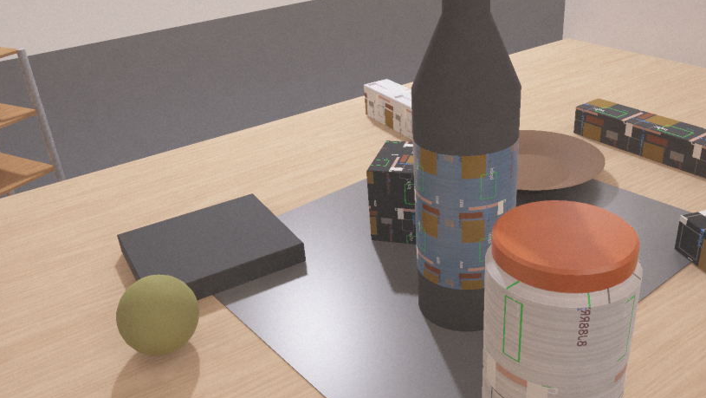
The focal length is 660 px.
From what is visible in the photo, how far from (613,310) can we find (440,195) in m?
0.155

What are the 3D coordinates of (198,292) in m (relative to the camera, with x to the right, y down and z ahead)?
(-0.135, 0.082, 0.573)

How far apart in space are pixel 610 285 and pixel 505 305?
0.056 metres

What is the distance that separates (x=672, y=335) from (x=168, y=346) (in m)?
0.379

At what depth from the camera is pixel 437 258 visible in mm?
490

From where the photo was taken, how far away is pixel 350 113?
38.14 inches

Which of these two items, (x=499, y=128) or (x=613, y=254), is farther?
(x=499, y=128)

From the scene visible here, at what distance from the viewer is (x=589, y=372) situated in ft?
1.178

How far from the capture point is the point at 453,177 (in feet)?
1.483

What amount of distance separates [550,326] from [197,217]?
1.375 feet

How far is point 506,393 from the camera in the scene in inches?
15.28

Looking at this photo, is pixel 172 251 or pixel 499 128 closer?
pixel 499 128

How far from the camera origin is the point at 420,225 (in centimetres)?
49.5

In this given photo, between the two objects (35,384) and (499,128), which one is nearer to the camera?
(499,128)

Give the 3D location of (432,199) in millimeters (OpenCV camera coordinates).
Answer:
(57, 1, 470)

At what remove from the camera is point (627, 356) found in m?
0.375

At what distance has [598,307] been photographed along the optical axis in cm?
33.9
